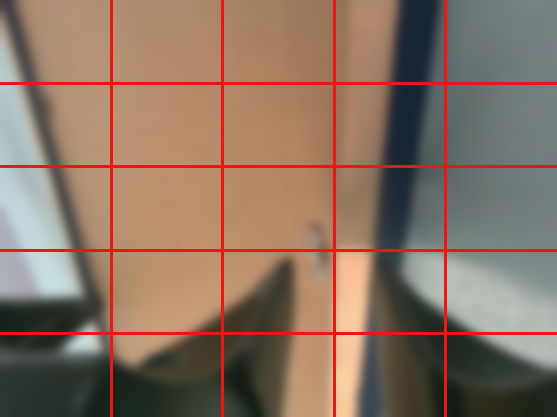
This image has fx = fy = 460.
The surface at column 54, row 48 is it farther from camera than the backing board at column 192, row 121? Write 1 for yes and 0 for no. 1
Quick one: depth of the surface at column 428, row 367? The surface at column 428, row 367 sits about 63 mm away.
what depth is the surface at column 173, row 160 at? Around 252 mm.
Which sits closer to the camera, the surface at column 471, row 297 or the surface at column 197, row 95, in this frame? Going with the surface at column 471, row 297.
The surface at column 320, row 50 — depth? The surface at column 320, row 50 sits about 150 mm away.
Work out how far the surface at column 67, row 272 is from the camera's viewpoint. 568 mm, roughly.
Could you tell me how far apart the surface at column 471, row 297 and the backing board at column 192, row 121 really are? That's roughly 151 mm.
